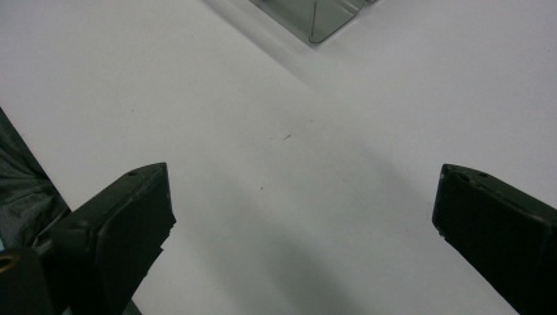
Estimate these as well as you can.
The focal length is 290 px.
| farther one between pixel (229, 176) and pixel (185, 17) | pixel (185, 17) |
| pixel (451, 204) z distance from camera (metres) | 0.08 |
| pixel (276, 85) distance to camera (metres) | 0.19 |
| pixel (527, 215) z distance from camera (metres) | 0.06 |
| pixel (214, 87)–pixel (276, 85) distance (metres) | 0.04 |
| pixel (214, 87) distance from viewpoint (metres) | 0.19 |
| measured depth of pixel (287, 47) (metres) | 0.20 |
| pixel (229, 176) distance from pixel (287, 47) (metres) | 0.10 |
